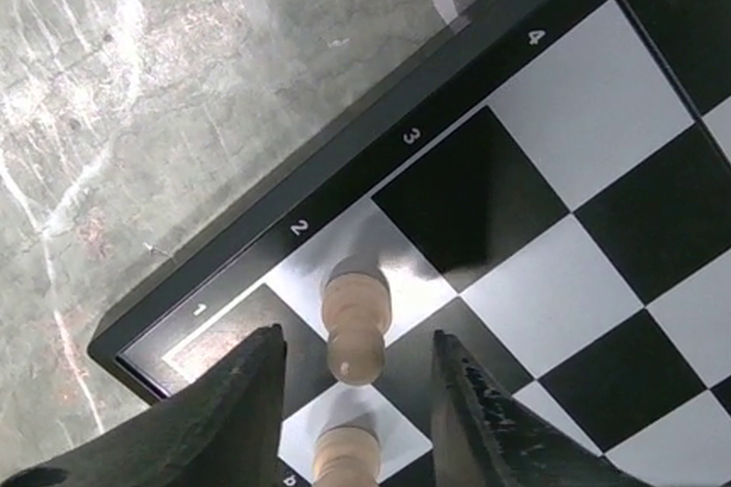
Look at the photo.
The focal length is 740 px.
The side offset from the fingertips to the board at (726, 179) works out to 0.080 m to the right.
Projected onto the approach axis, the distance from the fingertips to the board comes to 0.035 m.
